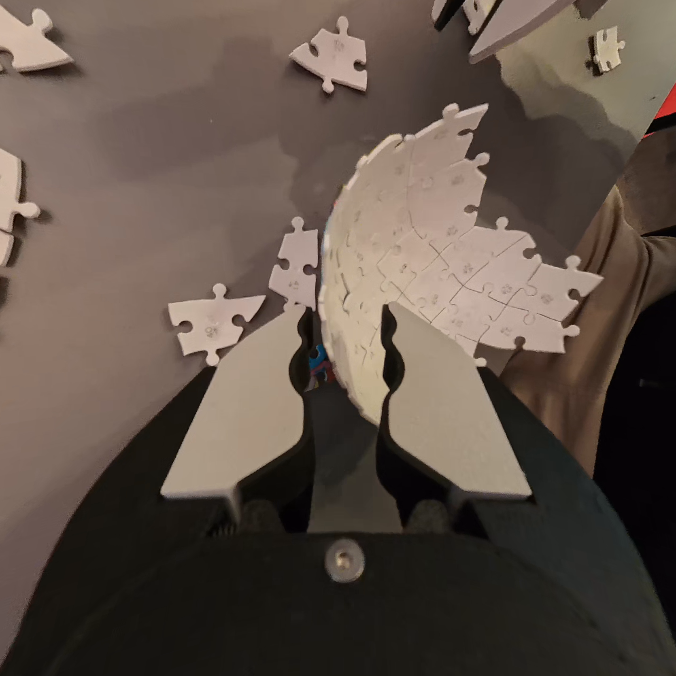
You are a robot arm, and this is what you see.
distance from camera to pixel (479, 406)? ~79mm
What depth would a depth sensor at the camera report for pixel (460, 44)? ~190mm
Note to self: check how much farther pixel (317, 108) is from the camera than pixel (434, 502). ~101mm
Given pixel (227, 638) and pixel (360, 92), return the one closer to the camera. pixel (227, 638)
What's the distance from my viewpoint to pixel (8, 628)? ~131mm
Give the 3D distance separating pixel (479, 406) and pixel (434, 502). ~30mm
